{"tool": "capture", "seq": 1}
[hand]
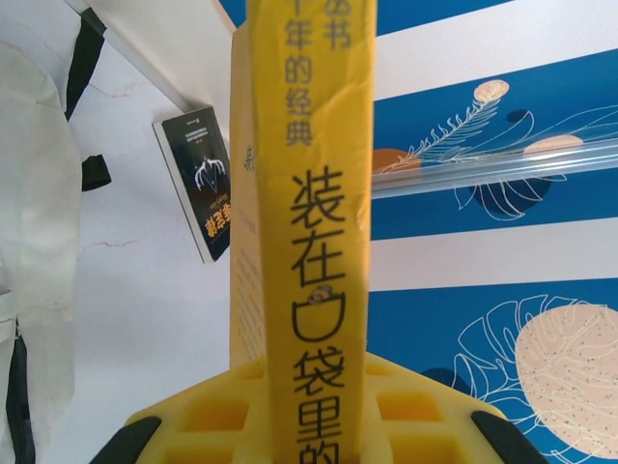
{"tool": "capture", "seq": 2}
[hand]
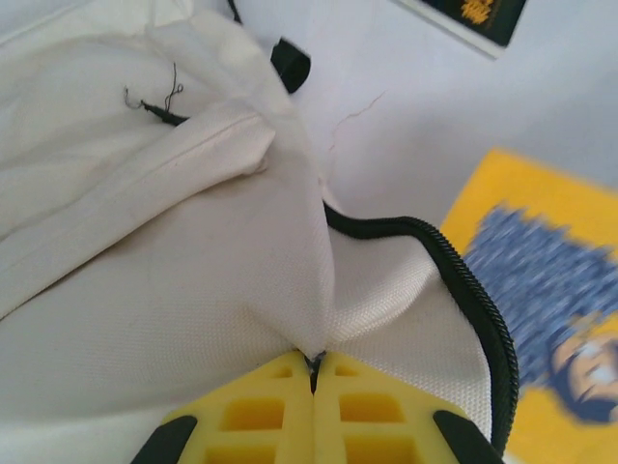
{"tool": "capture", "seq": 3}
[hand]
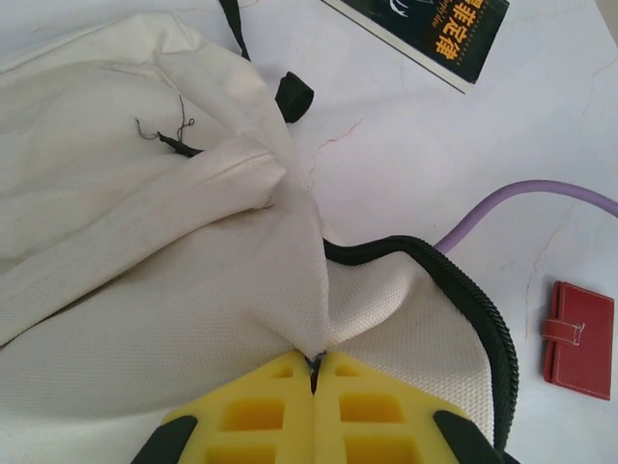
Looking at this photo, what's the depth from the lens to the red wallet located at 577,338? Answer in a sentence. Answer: Along the camera's viewing axis, the red wallet located at 577,338 is 0.377 meters out.
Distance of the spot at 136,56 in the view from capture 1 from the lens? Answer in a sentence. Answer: The camera sees the spot at 136,56 in the view from capture 1 at a depth of 0.473 meters.
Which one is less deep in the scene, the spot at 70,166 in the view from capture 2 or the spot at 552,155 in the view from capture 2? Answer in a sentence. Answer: For the spot at 70,166 in the view from capture 2 versus the spot at 552,155 in the view from capture 2, closer to the camera is the spot at 70,166 in the view from capture 2.
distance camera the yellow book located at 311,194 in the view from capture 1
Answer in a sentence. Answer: The depth of the yellow book located at 311,194 in the view from capture 1 is 0.046 meters.
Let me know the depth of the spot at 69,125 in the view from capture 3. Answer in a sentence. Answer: The spot at 69,125 in the view from capture 3 appears at a camera distance of 0.268 meters.
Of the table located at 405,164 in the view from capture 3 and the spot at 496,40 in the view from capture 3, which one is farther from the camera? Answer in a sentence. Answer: Checking the spot at 496,40 in the view from capture 3 against the table located at 405,164 in the view from capture 3, the farther from the camera turns out to be the spot at 496,40 in the view from capture 3.
